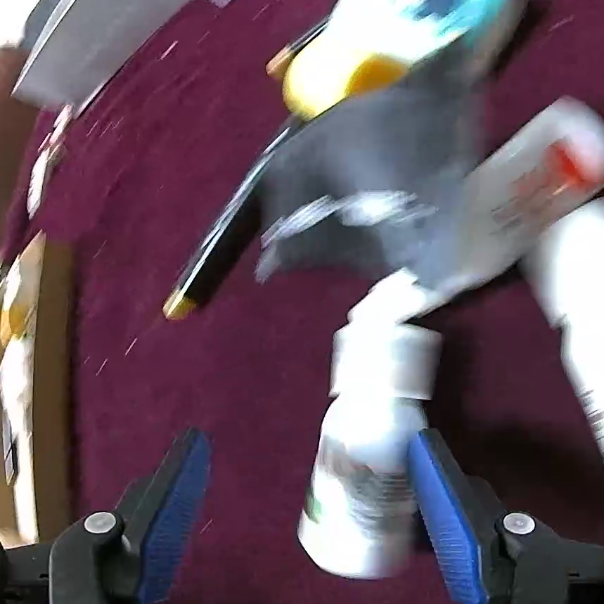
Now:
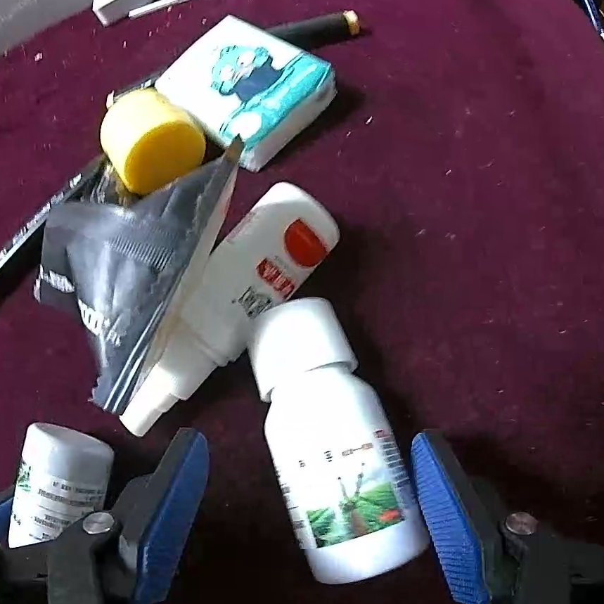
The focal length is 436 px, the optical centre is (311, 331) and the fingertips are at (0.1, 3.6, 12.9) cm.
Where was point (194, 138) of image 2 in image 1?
[396, 72]
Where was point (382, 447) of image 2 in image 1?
out of view
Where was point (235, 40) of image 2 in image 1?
out of view
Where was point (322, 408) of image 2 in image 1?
out of view
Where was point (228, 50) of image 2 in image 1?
out of view
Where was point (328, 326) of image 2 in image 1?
out of view
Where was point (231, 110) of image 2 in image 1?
[432, 31]
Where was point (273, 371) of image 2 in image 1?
[577, 286]
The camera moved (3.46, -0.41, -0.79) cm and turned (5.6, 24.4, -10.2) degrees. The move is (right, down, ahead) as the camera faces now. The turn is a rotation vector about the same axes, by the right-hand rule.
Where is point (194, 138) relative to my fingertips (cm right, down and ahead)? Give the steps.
Match in image 1: (396, 72)
Lens distortion: too large to triangulate
Depth by eye ≈ 16.6 cm
Right of the camera ≈ -4.9 cm
Down from the camera ≈ -8.1 cm
Offset = (right, down, depth) - fingertips = (-4.9, -8.1, 16.6) - (0.1, 3.6, 12.9) = (-5.0, -11.7, 3.7) cm
Would closing now pinch that exact spot? no
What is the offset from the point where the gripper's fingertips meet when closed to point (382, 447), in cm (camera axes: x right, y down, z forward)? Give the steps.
Match in image 1: out of view, so can't triangulate
Depth by eye ≈ 11.0 cm
Right of the camera = (x - centre x) * depth / focal length = (382 - 311) * 11.0 / 436 = 1.8 cm
Down from the camera = (y - centre y) * depth / focal length = (447 - 331) * 11.0 / 436 = 2.9 cm
Offset = (right, down, depth) - fingertips = (1.8, 2.9, 11.0) - (0.1, 3.6, 12.9) = (1.7, -0.7, -1.9) cm
Would closing now pinch that exact spot? maybe
